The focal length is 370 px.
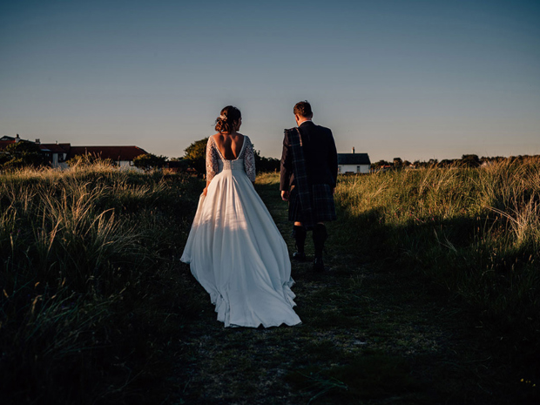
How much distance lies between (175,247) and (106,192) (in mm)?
3307

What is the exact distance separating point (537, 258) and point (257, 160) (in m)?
54.3

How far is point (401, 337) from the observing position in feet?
11.1

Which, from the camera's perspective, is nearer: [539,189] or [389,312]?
[389,312]

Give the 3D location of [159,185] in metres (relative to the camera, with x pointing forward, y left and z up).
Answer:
(11.41, 3.38, 0.53)

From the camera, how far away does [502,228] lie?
531cm

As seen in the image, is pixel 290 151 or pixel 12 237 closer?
pixel 12 237

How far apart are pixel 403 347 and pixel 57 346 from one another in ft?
8.59

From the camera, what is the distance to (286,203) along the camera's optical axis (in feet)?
52.0

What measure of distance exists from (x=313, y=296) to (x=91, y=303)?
2.63 meters

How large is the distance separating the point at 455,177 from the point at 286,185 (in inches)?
187

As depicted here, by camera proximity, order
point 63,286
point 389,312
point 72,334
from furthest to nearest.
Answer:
point 389,312 > point 63,286 > point 72,334

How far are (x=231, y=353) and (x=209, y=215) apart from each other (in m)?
2.40

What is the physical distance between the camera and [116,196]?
8101 mm

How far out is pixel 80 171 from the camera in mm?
11809

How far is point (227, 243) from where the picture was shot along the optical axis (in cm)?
478

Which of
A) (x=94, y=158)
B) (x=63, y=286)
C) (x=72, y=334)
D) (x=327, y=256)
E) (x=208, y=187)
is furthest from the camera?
(x=94, y=158)

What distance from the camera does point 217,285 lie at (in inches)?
183

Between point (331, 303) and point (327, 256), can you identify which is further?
point (327, 256)

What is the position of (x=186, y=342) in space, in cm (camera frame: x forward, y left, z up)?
(331, 74, -125)

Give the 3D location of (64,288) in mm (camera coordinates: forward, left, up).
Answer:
(3015, 1673, -700)

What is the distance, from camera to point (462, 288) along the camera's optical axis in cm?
413

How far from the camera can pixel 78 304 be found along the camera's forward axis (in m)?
2.99
